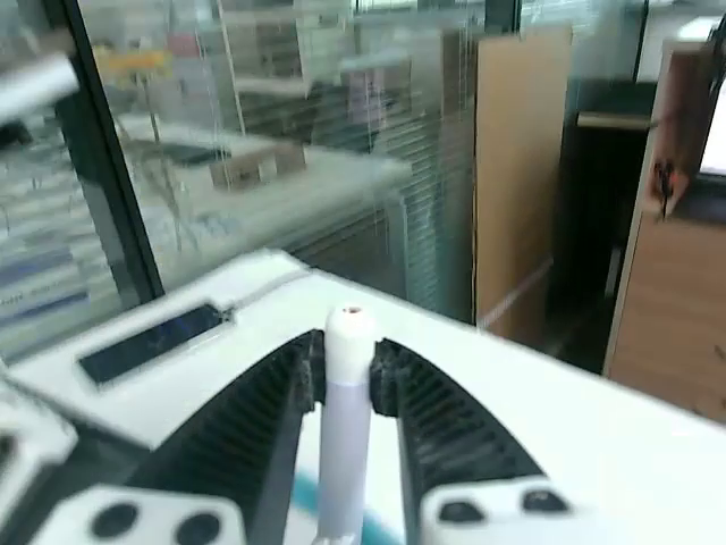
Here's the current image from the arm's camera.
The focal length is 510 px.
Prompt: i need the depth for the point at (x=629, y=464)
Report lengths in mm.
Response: 404 mm

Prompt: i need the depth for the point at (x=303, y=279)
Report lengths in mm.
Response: 691 mm

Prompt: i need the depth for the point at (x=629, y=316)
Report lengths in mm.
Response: 1165 mm

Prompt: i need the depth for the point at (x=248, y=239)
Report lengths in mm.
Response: 968 mm

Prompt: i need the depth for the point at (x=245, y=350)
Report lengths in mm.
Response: 563 mm

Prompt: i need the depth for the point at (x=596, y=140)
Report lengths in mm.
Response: 1655 mm

